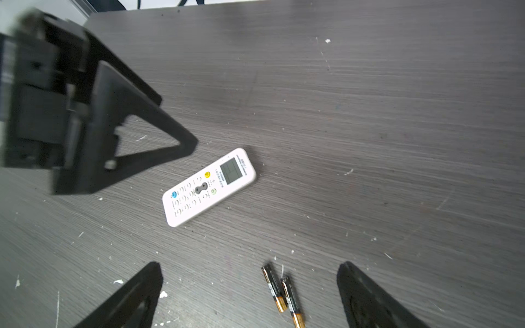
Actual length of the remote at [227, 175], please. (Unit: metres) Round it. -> 0.13
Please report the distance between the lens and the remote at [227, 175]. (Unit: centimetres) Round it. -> 24
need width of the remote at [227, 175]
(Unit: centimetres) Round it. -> 5
